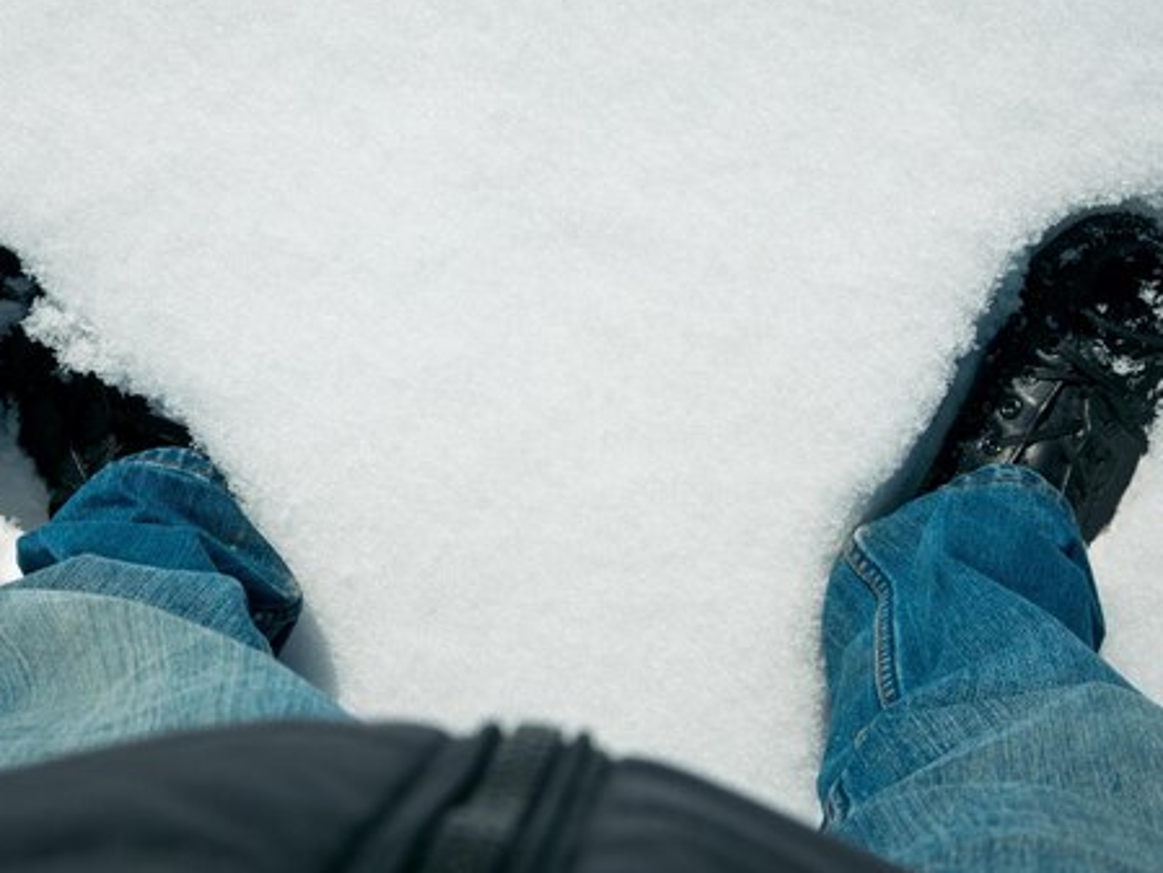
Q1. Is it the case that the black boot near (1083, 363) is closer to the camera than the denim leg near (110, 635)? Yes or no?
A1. no

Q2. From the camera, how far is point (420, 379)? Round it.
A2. ~86 cm

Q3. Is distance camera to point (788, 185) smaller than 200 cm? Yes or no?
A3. yes

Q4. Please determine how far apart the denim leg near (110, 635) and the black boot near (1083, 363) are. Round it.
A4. ~62 cm

